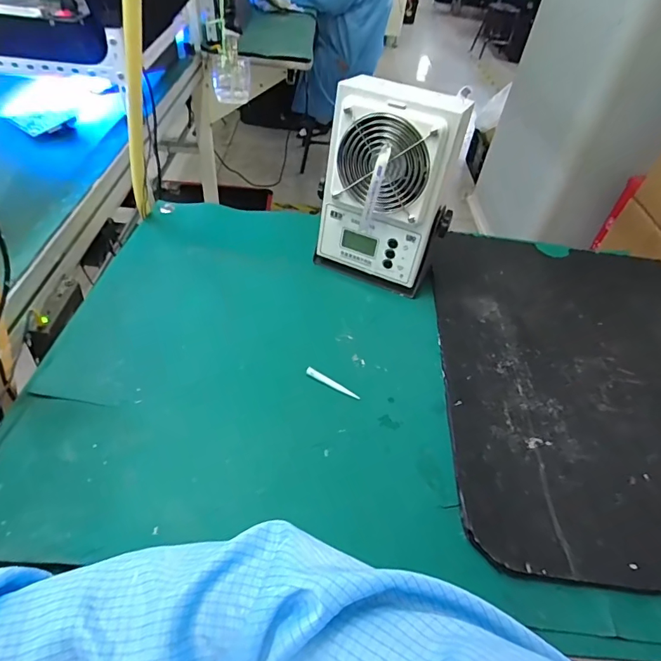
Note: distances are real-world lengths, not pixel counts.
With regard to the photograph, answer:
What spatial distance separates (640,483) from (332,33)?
6.670 feet

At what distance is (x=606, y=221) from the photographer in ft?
5.140

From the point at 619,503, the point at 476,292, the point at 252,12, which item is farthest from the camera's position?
the point at 252,12

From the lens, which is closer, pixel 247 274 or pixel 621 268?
pixel 247 274

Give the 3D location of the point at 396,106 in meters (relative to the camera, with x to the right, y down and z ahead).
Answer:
(0.075, -0.252, 0.497)

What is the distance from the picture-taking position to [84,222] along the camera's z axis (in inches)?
25.28

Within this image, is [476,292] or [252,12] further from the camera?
[252,12]

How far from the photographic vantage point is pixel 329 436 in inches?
18.35

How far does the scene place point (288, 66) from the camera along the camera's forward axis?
1210mm

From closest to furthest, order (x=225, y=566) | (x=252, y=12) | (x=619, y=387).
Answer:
(x=225, y=566)
(x=619, y=387)
(x=252, y=12)

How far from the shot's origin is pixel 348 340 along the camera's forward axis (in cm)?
56.2

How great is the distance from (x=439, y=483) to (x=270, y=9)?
174.8 centimetres

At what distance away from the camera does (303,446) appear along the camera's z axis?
45.2 centimetres

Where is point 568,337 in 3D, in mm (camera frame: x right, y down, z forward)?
(325, 10, 602)

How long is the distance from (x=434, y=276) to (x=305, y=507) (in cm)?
39.2

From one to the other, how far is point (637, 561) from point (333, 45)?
2096 millimetres

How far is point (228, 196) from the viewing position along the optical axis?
160.5 centimetres

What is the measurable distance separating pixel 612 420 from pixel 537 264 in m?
0.278

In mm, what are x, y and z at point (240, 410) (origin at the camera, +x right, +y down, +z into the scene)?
(-97, 86, 474)

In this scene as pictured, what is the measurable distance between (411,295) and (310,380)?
0.697ft

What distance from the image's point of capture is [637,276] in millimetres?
684

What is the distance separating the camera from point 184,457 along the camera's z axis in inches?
17.13

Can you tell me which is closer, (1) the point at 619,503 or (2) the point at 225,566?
(2) the point at 225,566
